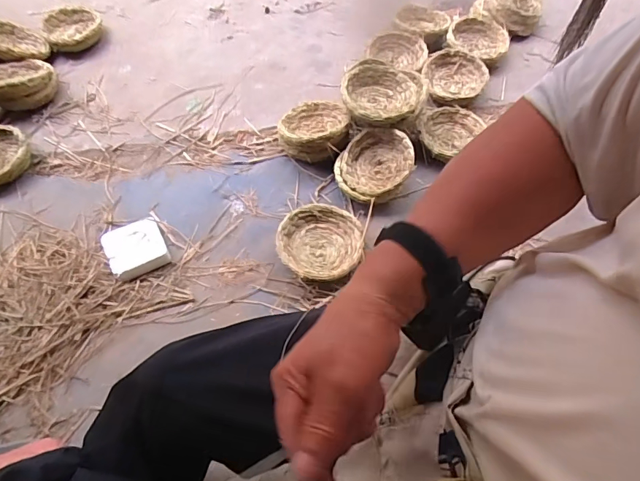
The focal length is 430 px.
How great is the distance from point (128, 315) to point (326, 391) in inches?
30.58

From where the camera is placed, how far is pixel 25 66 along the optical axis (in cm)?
132.7

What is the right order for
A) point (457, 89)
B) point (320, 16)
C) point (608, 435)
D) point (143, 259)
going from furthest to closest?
1. point (320, 16)
2. point (457, 89)
3. point (143, 259)
4. point (608, 435)

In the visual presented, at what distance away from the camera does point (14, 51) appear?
130.7cm

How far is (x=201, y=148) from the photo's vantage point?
47.24 inches

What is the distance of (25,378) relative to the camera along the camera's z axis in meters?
0.863

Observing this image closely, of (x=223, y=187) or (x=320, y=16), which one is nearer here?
(x=223, y=187)

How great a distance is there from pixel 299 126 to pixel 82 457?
0.879m

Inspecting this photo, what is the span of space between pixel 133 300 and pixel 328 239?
45.6 centimetres

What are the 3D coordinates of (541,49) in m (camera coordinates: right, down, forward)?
(0.685, -0.589, 1.323)

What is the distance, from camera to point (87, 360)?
883mm

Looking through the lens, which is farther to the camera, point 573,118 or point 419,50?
point 419,50

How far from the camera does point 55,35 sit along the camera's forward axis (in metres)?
1.371

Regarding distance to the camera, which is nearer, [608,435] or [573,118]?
[608,435]

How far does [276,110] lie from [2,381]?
0.963 metres

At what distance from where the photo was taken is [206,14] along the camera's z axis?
1.512 metres

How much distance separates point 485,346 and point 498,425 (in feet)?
0.240

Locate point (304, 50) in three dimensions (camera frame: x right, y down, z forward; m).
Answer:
(-0.050, -0.615, 1.392)

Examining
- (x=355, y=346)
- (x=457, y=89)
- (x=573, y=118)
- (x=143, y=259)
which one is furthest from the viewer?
(x=457, y=89)

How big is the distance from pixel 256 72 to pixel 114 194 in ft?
1.916

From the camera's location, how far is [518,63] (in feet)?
4.313

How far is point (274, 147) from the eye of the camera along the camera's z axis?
46.89 inches

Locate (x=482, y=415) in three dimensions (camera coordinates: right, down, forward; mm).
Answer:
(106, 114, 280)
